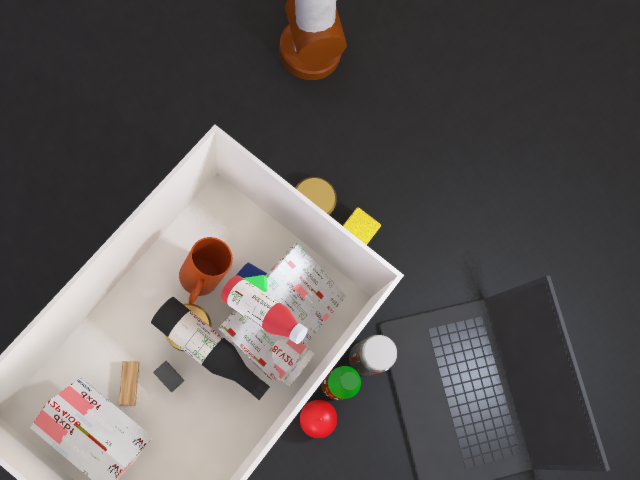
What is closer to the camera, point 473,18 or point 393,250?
point 393,250

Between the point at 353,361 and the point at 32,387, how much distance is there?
57.0 cm

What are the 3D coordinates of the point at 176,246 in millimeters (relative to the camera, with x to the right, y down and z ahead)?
(-271, 12, 1348)

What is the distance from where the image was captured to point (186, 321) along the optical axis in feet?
4.01

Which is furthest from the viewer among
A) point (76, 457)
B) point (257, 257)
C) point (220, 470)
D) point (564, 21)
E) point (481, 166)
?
point (564, 21)

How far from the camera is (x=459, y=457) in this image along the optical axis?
4.305 ft

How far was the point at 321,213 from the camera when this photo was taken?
3.845 feet

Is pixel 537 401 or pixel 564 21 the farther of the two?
pixel 564 21

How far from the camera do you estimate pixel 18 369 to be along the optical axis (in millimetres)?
1156

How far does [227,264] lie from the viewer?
4.173ft

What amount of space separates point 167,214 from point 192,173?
98 millimetres

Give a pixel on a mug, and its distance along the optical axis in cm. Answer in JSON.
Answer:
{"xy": [207, 262], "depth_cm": 134.1}

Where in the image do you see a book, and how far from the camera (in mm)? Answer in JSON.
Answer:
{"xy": [295, 292], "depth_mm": 1265}

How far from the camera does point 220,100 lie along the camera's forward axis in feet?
4.70

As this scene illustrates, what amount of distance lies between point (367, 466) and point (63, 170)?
0.79 m

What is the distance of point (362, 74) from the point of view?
1.49 metres

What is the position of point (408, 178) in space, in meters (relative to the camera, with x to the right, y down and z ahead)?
(0.179, -0.124, 1.443)

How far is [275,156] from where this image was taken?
4.654 feet

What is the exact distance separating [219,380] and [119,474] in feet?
0.78
